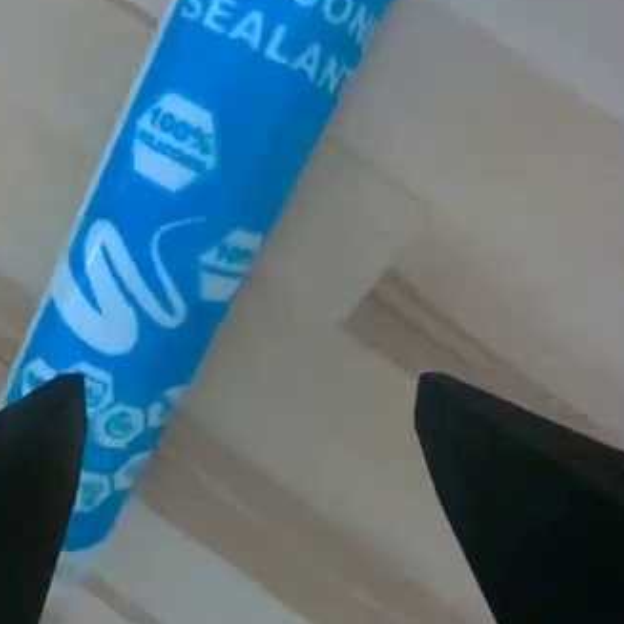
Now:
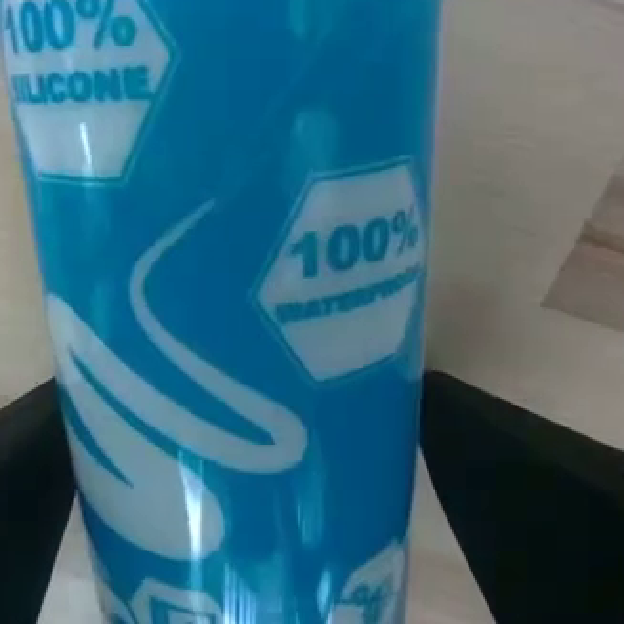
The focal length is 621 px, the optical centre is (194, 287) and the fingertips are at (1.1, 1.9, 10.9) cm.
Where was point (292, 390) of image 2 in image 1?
[191, 299]
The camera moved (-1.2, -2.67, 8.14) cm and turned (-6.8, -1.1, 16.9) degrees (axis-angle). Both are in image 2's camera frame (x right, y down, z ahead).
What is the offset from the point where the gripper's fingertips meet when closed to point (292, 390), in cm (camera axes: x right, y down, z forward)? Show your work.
In image 1: (191, 299)
Lens distortion: small
With the camera's turn undone = (191, 299) rotated by (6.8, 1.1, -16.9) degrees = (196, 225)
Shift in y = 225 − 390 = -165 px
Pixels from centre = 225 − 287 = -62 px
Depth = (focal length × move down − pixels from centre × move ahead) / shift = (621 × (-2.67) − (-62) × 8.14) / (-165) = (-1658.07 − (-504.68)) / (-165) = -1153.39 / (-165) = 7.0 cm
Right of the camera = (x − centre x) × depth / focal length = (292 − 194) × 7.0 / 621 = 1.1 cm
Down from the camera = (y − centre y) × depth / focal length = (390 − 287) × 7.0 / 621 = 1.2 cm
From the fingertips = (right, down, depth) − fingertips = (1.1, 1.2, 7.0) − (1.1, 1.9, 10.9) = (0.0, -0.7, -3.9) cm
Between the fingers? no
